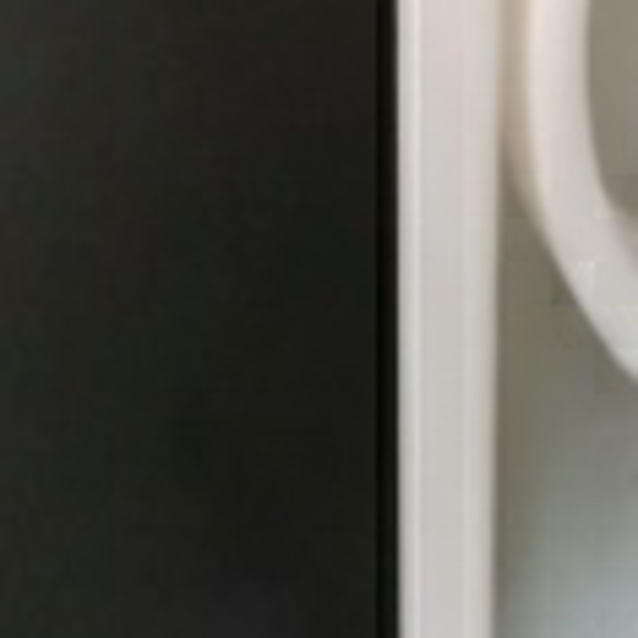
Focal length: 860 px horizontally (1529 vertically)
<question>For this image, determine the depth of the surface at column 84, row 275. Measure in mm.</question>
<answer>101mm.</answer>
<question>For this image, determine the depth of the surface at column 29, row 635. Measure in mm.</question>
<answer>106mm.</answer>
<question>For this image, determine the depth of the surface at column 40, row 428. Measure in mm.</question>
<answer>103mm.</answer>
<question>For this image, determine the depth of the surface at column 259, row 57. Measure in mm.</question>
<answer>97mm.</answer>
